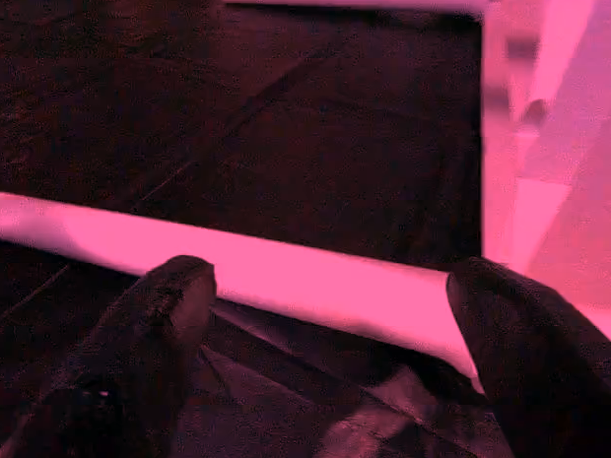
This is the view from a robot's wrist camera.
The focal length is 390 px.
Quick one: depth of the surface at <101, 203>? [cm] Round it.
Looks like 25 centimeters.

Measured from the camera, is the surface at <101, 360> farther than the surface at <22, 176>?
No

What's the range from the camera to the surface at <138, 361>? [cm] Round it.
Roughly 6 centimeters from the viewpoint.

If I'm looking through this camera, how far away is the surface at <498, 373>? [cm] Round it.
8 centimeters from the camera.

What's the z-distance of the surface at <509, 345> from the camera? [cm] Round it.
I'd say 8 centimeters.

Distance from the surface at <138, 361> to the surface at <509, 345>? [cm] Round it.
The distance is about 7 centimeters.

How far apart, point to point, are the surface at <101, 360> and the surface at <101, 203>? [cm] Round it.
Straight line: 22 centimeters.

